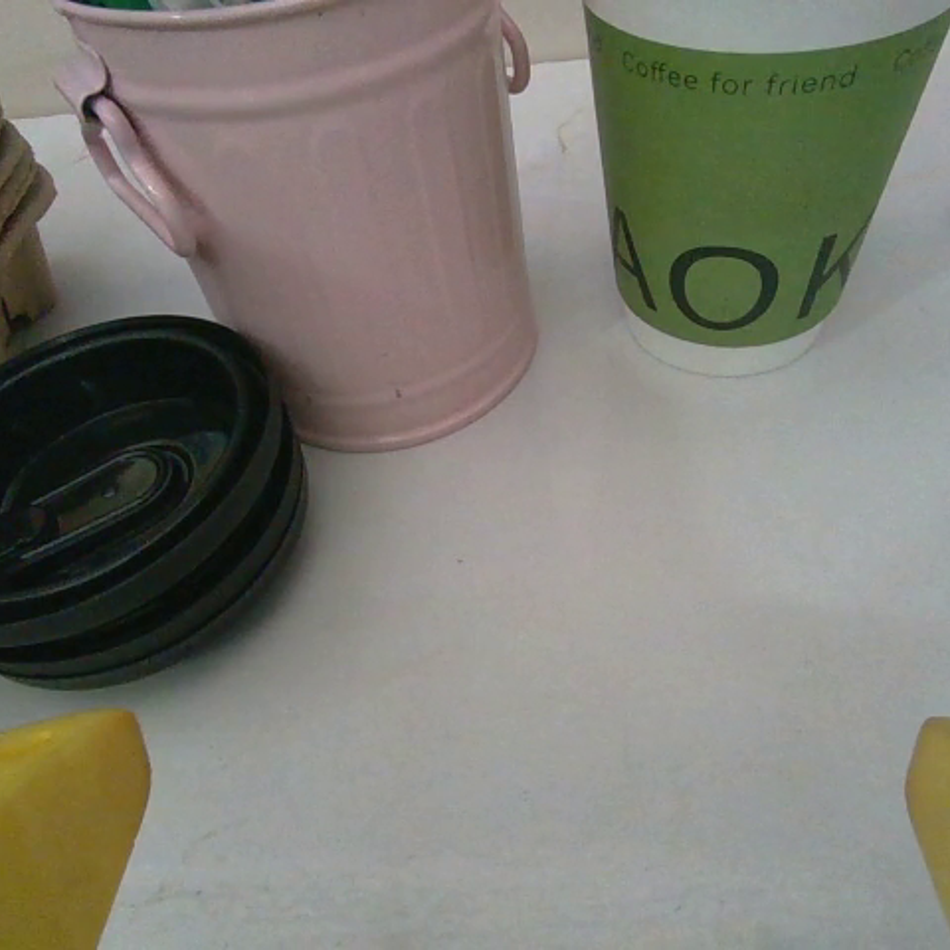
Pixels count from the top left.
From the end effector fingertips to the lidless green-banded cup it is 133 millimeters.
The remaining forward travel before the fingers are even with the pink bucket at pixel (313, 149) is 95 millimeters.
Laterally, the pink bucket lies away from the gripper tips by 43 millimeters to the left.
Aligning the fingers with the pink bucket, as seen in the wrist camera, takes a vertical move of 61 millimeters up.
